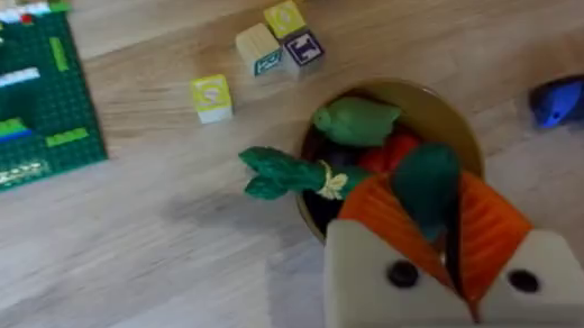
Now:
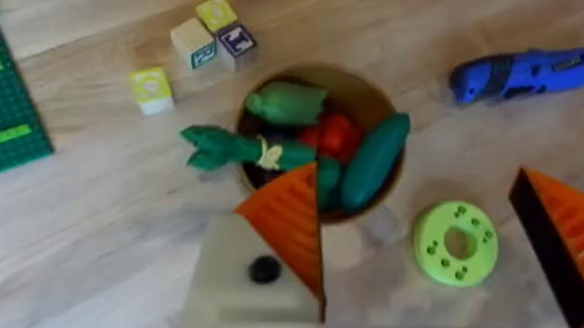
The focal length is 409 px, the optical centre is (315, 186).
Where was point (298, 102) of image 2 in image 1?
[368, 124]
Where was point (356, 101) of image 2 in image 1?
[431, 123]
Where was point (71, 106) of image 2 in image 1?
[125, 109]
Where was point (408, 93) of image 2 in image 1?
[481, 113]
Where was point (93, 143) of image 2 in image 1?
[145, 150]
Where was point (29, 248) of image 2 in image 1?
[74, 258]
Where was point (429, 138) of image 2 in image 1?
[504, 165]
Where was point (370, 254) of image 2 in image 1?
hidden
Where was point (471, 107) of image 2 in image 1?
[551, 132]
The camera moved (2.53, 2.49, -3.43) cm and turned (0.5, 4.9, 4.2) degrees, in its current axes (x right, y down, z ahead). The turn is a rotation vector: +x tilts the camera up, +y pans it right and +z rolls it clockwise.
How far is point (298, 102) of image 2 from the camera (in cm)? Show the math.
Match in image 1: (368, 124)
Lens distortion: small
With the camera's turn undone = (368, 124) rotated by (-0.5, -4.9, -4.2) degrees = (328, 126)
Parallax in x = 328 - 298 = 30 px
Pixels from centre = 328 - 315 = 13 px
Depth = (focal length * move right - pixels from centre * move ahead) / parallax = (409 * 2.53 - 13 * (-3.43)) / 30 = (1034.77 - (-44.59)) / 30 = 1079.36 / 30 = 36.0 cm
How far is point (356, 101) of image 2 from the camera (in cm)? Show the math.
Match in image 1: (431, 123)
Lens distortion: small
With the camera's turn undone = (431, 123) rotated by (-0.5, -4.9, -4.2) degrees = (389, 121)
Parallax in x = 389 - 356 = 33 px
Pixels from centre = 389 - 315 = 74 px
Depth = (focal length * move right - pixels from centre * move ahead) / parallax = (409 * 2.53 - 74 * (-3.43)) / 33 = (1034.77 - (-253.82)) / 33 = 1288.59 / 33 = 39.0 cm
